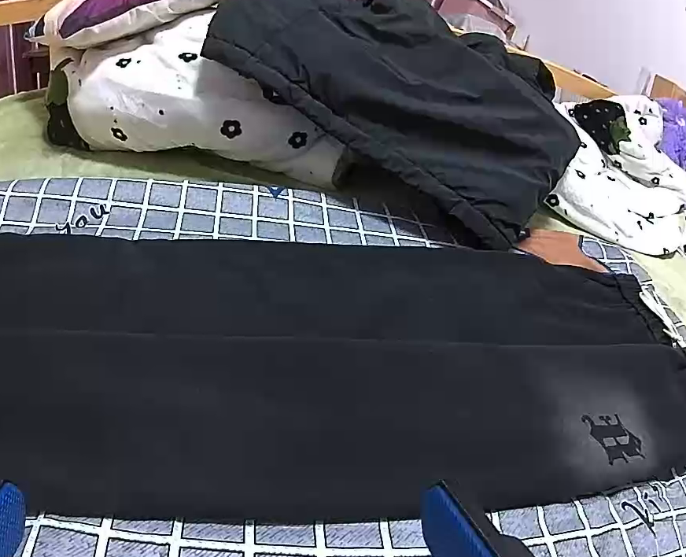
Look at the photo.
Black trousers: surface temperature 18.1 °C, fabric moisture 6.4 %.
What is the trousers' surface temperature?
The trousers' surface temperature is 18.1 °C.

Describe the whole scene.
A pair of black trousers lies folded lengthwise on a grey and white checked cloth. Behind it are a dark padded garment and white bedding with black flowers on a pale green surface. Two blue and black gripper tips show at the bottom edge, and there is a pale wall at the top right.

Say the depth of the flowered quilt seen at column 169, row 106.
Its depth is about 58.7 cm.

Find the depth of the dark emblem seen at column 617, row 439.
Approximately 36.9 cm.

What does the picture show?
It shows black trousers laid out on a checked cloth, with a dark garment and flower-patterned bedding behind.

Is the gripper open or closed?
The gripper is open.

